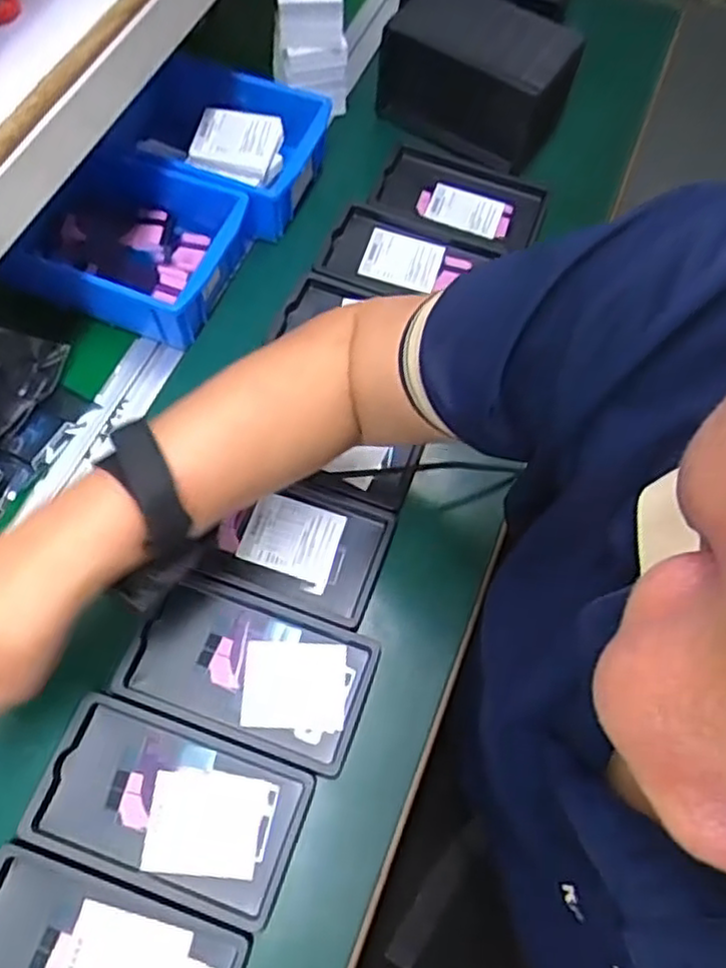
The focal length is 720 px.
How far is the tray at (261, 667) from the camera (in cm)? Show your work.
Edges: (143, 629), (360, 713)
Real span ≈ 15.9 cm
Apparent span = sqrt((360 - 143)^2 + (713 - 629)^2) = 233 px
Depth = focal length * real span / apparent span = 720 * 15.9 / 233 = 49.1 cm
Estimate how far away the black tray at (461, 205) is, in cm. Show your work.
Edges: (383, 173), (540, 226)
Real span ≈ 16.0 cm
Apparent span = sqrt((540 - 383)^2 + (226 - 173)^2) = 166 px
Depth = focal length * real span / apparent span = 720 * 16.0 / 166 = 69.4 cm
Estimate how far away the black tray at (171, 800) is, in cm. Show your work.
Edges: (52, 764), (288, 860)
Real span ≈ 16.0 cm
Apparent span = sqrt((288 - 52)^2 + (860 - 764)^2) = 255 px
Depth = focal length * real span / apparent span = 720 * 16.0 / 255 = 45.2 cm
